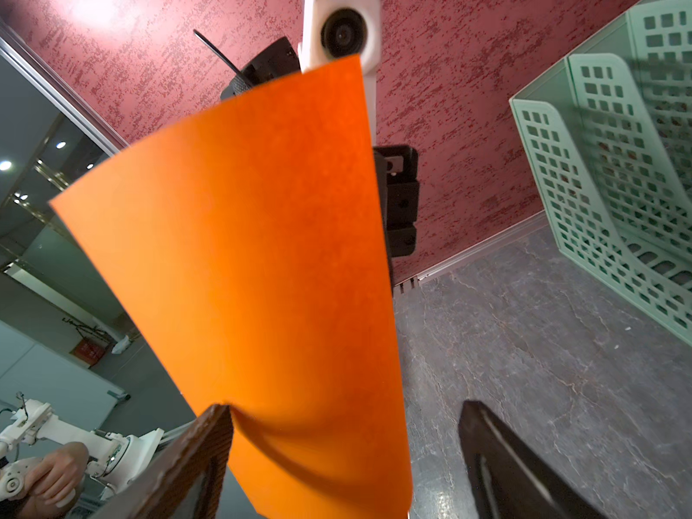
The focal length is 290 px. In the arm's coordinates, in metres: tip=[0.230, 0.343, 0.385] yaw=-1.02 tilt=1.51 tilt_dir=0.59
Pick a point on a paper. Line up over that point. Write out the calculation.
Paper: at (254, 251)
Going straight down, the gripper lands at: (403, 476)
Offset right in the picture ~ 0.013 m, ignoring height (the point only appears left of the landing spot because of the viewpoint)
Offset up in the picture ~ 0.005 m
Picture right, in the arm's axes = (cos(yaw), sin(yaw)) = (cos(-1.02), sin(-1.02)) = (0.523, -0.852)
Picture up, in the arm's axes = (-sin(yaw), cos(yaw)) = (0.852, 0.523)
Move = offset right * picture right + offset up * picture up = 0.013 * (0.523, -0.852) + 0.005 * (0.852, 0.523) = (0.011, -0.008) m
Target = tip + move = (0.230, 0.343) + (0.011, -0.008) = (0.241, 0.335) m
Length of the move = sqrt(0.011**2 + (-0.008)**2) = 0.014 m
Already lined up (within 0.02 m)? 0.014 < 0.02, so yes
